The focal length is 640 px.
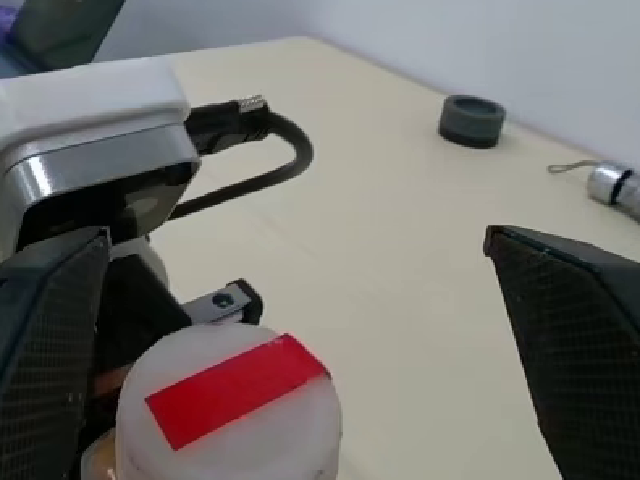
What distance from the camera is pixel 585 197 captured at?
630mm

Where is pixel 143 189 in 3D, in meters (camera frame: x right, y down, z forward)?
(-0.040, -0.011, 0.139)

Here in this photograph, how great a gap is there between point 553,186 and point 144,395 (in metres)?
0.59

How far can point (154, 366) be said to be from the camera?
0.12 metres

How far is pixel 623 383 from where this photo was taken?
3.00 inches

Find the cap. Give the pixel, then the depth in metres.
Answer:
[228,425], 0.108 metres

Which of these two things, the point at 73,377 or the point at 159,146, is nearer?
the point at 73,377

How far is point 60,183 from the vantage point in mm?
121

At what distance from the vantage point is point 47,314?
74 mm

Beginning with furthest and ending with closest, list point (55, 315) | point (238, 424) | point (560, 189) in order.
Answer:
point (560, 189) → point (238, 424) → point (55, 315)

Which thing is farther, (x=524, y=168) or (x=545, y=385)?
(x=524, y=168)

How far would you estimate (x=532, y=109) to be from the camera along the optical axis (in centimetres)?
75.0

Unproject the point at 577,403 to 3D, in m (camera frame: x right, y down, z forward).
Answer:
(0.031, 0.020, 0.085)

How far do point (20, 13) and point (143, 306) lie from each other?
1.25 m

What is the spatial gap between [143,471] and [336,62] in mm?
825

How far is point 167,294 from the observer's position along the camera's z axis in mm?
180

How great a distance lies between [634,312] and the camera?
76 mm

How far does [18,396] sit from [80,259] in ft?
0.09
